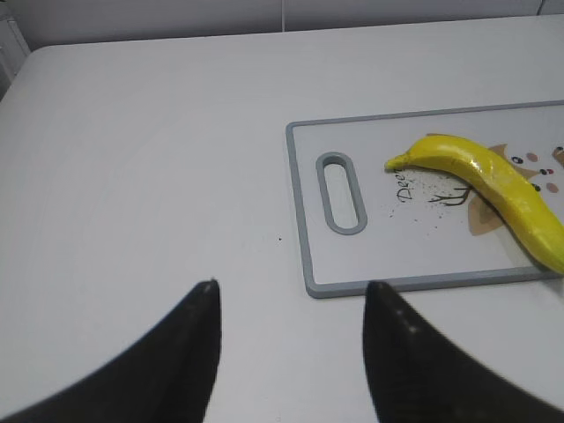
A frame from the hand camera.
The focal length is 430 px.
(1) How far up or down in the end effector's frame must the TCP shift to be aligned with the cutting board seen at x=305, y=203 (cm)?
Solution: The gripper should go 8.5 centimetres down.
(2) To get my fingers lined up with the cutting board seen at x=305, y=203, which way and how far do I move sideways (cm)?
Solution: Maybe 1.7 centimetres right.
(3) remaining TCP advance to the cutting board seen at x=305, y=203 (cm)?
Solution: That'd be 30.8 centimetres.
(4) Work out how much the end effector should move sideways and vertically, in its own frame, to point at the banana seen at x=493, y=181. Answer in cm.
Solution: Move 19.1 centimetres right and 5.5 centimetres down.
